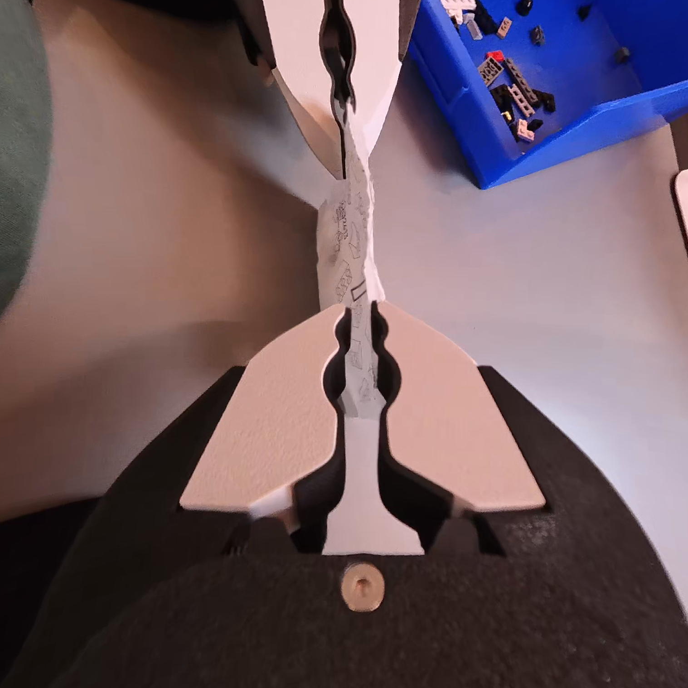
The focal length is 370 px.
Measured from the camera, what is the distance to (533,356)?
27.0cm

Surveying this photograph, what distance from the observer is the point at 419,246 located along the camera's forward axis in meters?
0.261

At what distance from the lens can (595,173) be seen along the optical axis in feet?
1.059

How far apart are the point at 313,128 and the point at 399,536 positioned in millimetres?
231

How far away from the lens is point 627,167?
336mm

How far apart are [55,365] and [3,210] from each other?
7.7 cm

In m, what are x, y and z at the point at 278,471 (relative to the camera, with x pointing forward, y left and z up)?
(0.071, 0.012, -0.024)

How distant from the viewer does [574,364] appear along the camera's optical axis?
27.9 cm

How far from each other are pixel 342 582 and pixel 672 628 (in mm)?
45

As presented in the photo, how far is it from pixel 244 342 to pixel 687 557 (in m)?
0.368

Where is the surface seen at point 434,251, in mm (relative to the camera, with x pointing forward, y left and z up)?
(264, -69, 70)

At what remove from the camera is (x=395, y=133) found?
274 mm

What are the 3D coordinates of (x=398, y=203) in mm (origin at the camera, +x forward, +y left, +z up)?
(263, -42, 105)

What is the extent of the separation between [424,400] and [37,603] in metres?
0.187

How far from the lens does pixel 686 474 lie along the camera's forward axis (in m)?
0.288

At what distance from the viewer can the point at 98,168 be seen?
21.5 centimetres

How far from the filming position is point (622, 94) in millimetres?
350

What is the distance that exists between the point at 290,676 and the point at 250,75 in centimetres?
31.1
